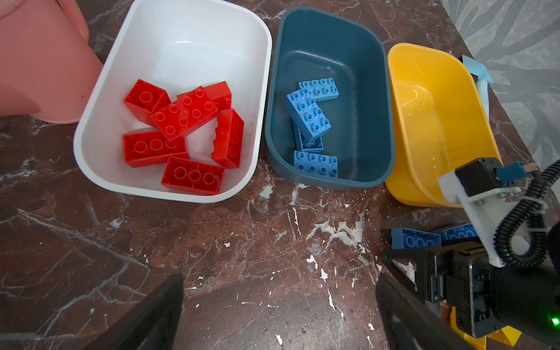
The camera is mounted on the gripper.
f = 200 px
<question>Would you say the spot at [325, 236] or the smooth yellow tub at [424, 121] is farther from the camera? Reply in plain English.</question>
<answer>My answer is the smooth yellow tub at [424, 121].</answer>
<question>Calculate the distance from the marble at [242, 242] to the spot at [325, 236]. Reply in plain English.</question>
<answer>They're about 4.3 in apart.</answer>
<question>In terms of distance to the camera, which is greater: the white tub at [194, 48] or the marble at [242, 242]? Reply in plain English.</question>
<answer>That's the white tub.</answer>
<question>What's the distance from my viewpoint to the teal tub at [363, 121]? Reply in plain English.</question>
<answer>Around 12.1 in.</answer>
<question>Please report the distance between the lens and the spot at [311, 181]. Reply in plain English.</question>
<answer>Looks like 9.5 in.</answer>
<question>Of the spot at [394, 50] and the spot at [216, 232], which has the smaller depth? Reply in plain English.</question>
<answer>The spot at [216, 232] is nearer the lens.</answer>
